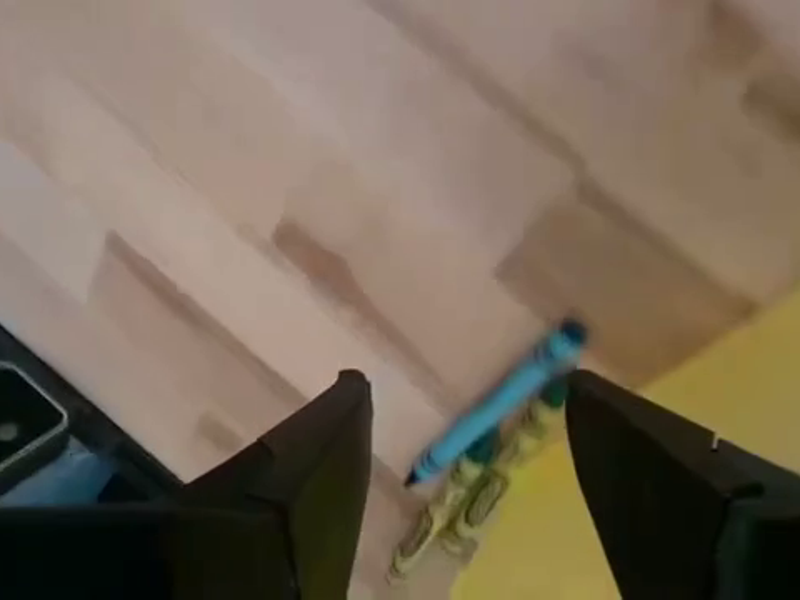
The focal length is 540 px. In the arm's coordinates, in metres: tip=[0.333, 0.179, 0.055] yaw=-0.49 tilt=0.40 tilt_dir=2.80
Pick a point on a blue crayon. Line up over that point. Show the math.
Blue crayon: pixel (555, 355)
Spot straight below the gripper: (540, 288)
Gap right in the image ≈ 0.006 m
Gap up in the image ≈ -0.020 m
Image right, in the arm's axes = (cos(yaw), sin(yaw)) = (cos(-0.49), sin(-0.49)) = (0.882, -0.471)
Image up, in the arm's axes = (-sin(yaw), cos(yaw)) = (0.471, 0.882)
Move = gap right × image right + gap up × image up = 0.006 × (0.882, -0.471) + (-0.020) × (0.471, 0.882) = (-0.004, -0.020) m
Target = tip + move = (0.333, 0.179) + (-0.004, -0.020) = (0.329, 0.159) m
Length of the move = √((-0.004)² + (-0.020)²) = 0.02040 m
Lined up before moving (within 0.02 m)? 0.02040 ≥ 0.02, so no
